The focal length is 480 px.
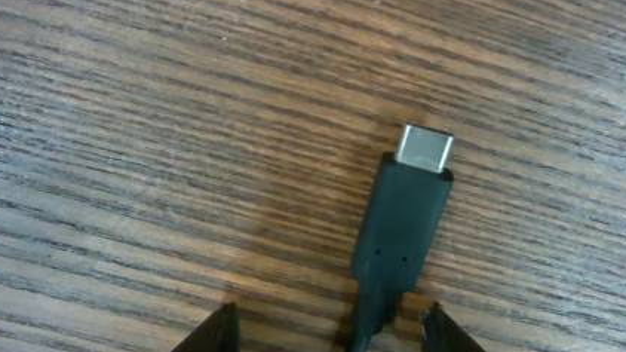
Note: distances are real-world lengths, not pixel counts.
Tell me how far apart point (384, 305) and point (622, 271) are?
46 millimetres

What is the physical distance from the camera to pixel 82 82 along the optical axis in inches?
3.10

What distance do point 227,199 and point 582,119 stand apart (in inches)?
2.46

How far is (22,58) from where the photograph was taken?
3.05 inches

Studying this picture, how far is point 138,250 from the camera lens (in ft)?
0.300

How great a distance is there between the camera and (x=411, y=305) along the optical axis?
9.5 centimetres

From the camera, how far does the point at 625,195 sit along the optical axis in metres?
0.084

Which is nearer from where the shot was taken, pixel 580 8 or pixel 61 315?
pixel 580 8

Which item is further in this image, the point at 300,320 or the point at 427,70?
the point at 300,320

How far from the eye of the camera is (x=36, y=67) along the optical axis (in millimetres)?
78

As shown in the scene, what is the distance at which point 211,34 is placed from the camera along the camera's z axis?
75mm

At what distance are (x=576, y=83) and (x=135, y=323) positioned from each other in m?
0.093

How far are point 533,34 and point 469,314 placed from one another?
5.4 centimetres

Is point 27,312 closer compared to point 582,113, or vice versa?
point 582,113

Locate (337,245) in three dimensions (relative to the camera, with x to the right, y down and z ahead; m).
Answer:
(0.005, 0.013, 0.090)

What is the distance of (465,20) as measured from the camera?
0.073 m

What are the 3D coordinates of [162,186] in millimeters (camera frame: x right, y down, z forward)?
(-26, 2, 86)

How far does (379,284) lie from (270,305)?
22 millimetres

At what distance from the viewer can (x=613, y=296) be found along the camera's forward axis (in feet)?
0.305

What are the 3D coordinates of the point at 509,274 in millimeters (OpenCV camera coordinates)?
(38, 19, 91)

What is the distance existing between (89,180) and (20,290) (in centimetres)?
3.0
